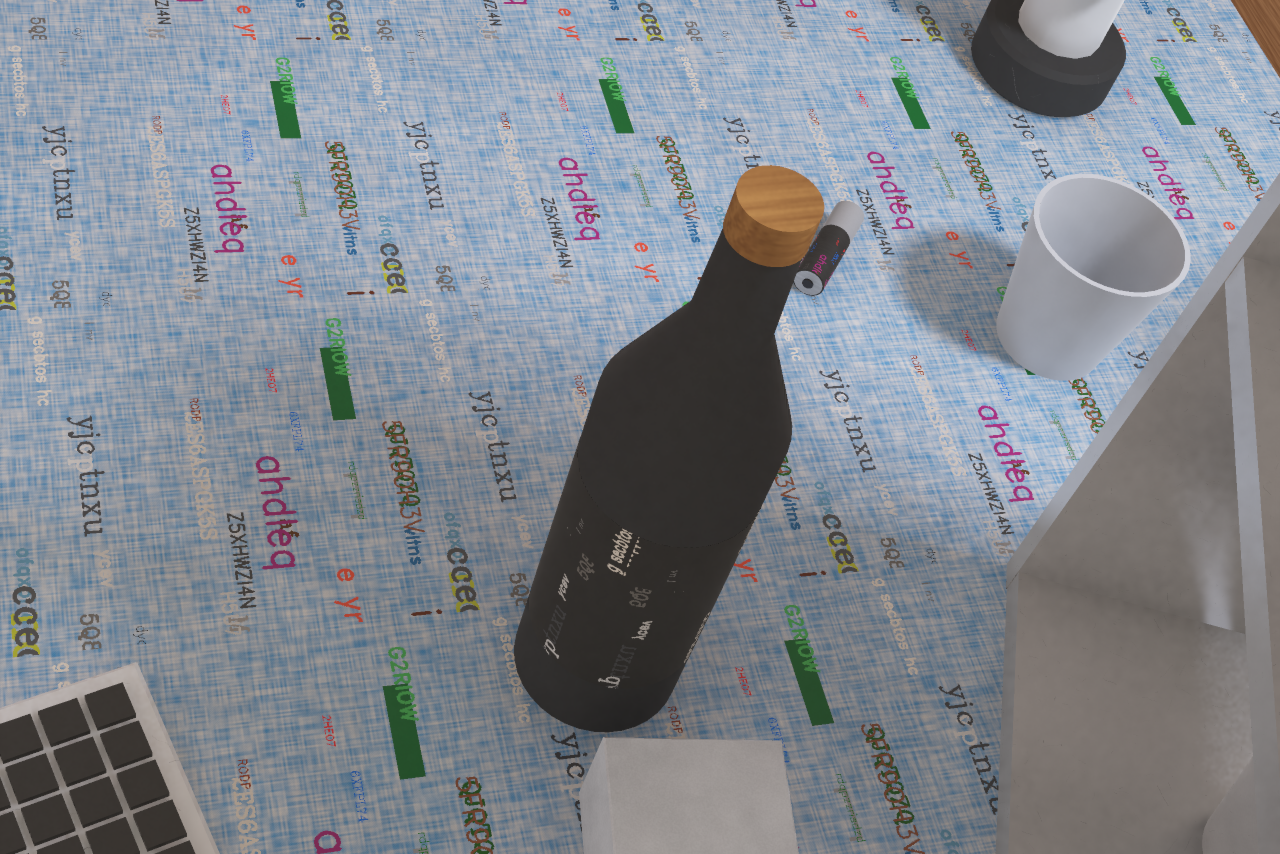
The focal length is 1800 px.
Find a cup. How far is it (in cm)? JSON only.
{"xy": [1105, 249], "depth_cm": 99.7}
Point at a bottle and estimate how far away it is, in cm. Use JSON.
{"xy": [669, 475], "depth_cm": 65.3}
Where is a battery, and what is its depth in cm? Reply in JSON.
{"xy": [828, 248], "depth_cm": 99.1}
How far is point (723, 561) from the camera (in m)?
0.707
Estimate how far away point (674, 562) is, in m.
0.692
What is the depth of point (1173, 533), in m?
0.844
